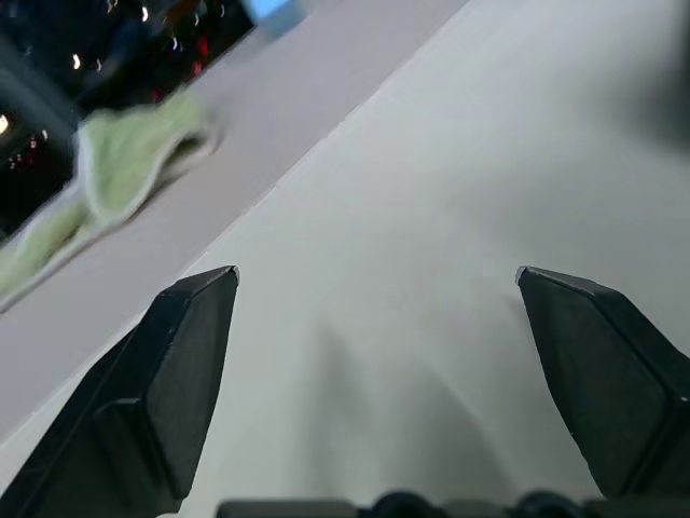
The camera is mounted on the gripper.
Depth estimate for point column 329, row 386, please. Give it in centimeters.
13.8 centimeters

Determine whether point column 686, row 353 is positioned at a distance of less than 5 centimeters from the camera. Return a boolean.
False

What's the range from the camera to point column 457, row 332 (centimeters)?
12.7 centimeters

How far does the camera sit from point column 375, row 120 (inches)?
9.1 inches

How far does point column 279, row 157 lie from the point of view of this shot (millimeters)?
267 millimeters

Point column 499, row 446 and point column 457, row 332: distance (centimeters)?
3.5 centimeters

